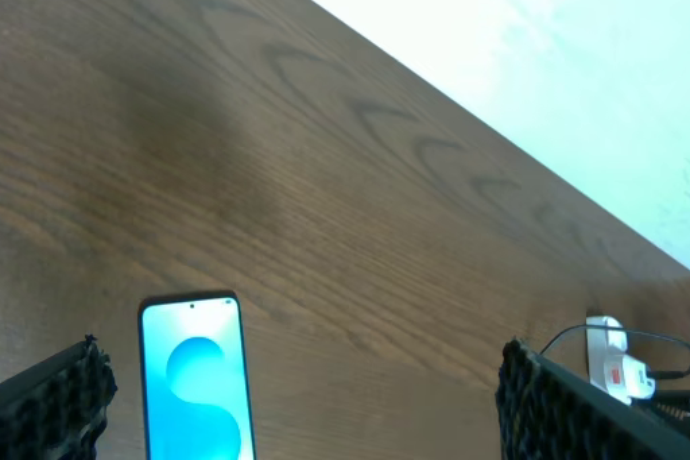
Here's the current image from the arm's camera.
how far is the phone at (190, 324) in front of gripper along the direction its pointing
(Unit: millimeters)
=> Roughly 182mm
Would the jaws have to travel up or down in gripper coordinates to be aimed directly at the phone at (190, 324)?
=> Down
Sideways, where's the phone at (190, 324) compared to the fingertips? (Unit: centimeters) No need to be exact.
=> 9cm to the left
